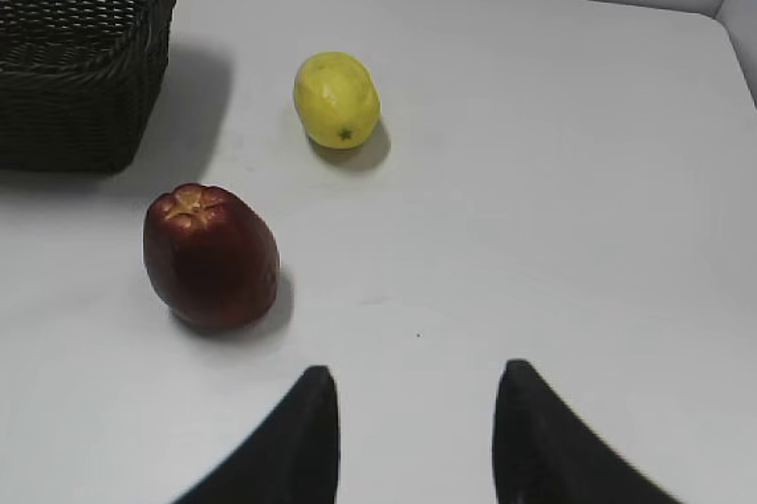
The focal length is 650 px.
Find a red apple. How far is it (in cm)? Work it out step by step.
Location: (210, 256)
Edge pixels: (185, 185), (237, 328)
Size in the image = √((237 - 185)² + (328 - 185)²) = 152 px
True size ≈ 9.0 cm
Distance = focal length × true size / size in the image = 650 × 9.0 / 152 = 38.5 cm
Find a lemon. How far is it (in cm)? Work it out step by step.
Location: (337, 98)
Edge pixels: (320, 53), (352, 149)
Size in the image = √((352 - 320)² + (149 - 53)²) = 101 px
True size ≈ 7.8 cm
Distance = focal length × true size / size in the image = 650 × 7.8 / 101 = 50.2 cm
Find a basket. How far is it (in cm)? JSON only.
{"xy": [72, 81], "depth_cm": 41.3}
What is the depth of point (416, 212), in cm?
48.3
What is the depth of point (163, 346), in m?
0.410
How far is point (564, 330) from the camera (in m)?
0.415
